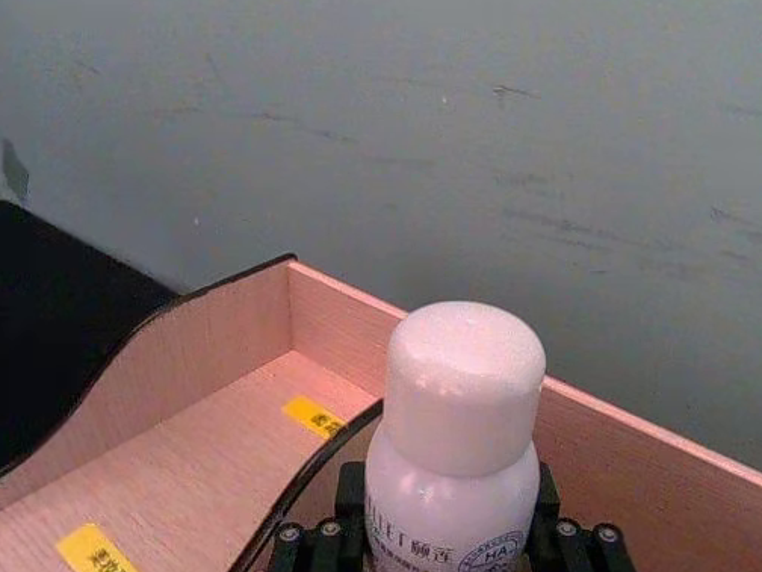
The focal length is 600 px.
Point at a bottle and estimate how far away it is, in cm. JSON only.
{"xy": [452, 460], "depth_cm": 11.8}
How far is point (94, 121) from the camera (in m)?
0.526
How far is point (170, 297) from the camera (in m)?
0.533
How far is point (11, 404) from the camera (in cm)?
40.5
